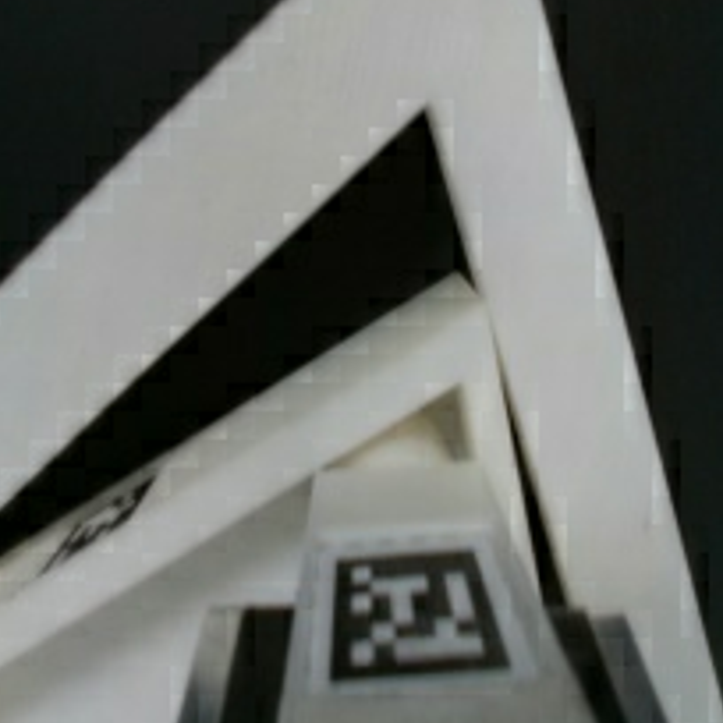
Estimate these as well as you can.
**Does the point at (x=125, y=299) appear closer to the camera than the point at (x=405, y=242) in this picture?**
yes

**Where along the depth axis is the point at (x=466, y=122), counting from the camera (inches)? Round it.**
4 inches

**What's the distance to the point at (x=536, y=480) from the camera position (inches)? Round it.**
4 inches

